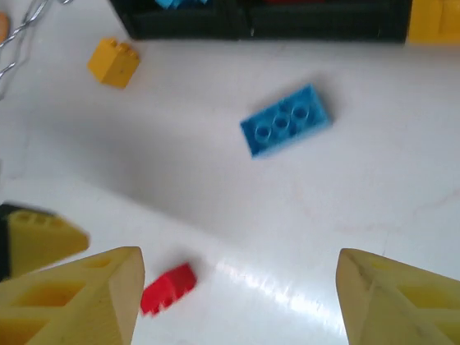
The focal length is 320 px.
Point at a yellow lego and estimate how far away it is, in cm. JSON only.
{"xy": [112, 62], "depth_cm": 32.3}
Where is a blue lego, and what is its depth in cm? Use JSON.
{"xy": [287, 119], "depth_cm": 24.2}
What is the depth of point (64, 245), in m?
0.264
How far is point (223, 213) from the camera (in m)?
0.289
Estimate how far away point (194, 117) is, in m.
0.309
